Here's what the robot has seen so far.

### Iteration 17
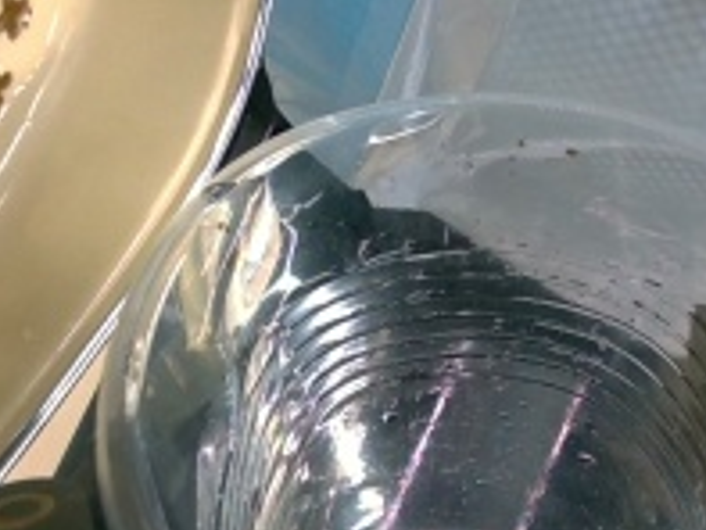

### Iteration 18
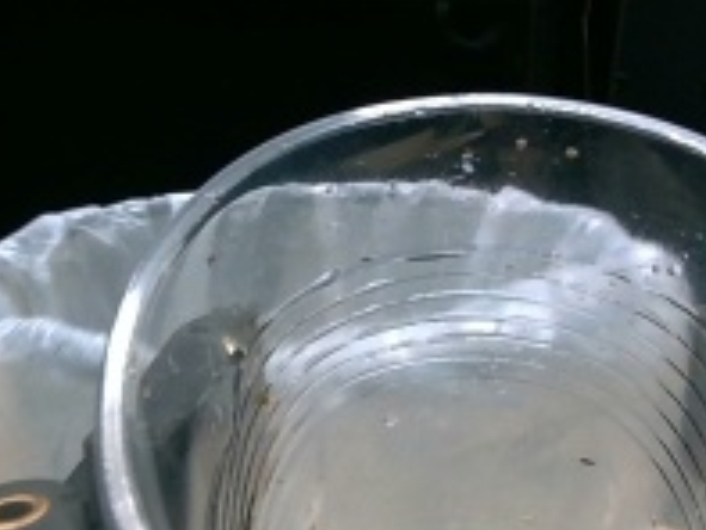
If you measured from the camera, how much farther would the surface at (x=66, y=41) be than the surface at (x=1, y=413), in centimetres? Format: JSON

{"answer_cm": 93.9}

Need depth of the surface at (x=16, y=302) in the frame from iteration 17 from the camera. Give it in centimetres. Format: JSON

{"answer_cm": 11.9}

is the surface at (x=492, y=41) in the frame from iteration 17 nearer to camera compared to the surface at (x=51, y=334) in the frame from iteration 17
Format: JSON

{"answer": false}

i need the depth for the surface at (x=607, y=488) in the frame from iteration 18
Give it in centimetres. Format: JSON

{"answer_cm": 12.9}

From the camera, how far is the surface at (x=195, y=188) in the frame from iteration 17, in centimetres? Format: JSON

{"answer_cm": 13.7}

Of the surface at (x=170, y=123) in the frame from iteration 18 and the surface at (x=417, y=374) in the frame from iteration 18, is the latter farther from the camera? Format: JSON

{"answer": false}

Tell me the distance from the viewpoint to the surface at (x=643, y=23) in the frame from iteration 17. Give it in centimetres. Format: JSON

{"answer_cm": 14.4}

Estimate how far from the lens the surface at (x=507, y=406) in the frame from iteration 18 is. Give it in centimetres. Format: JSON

{"answer_cm": 13.6}

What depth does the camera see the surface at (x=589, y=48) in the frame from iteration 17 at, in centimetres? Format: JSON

{"answer_cm": 15.0}

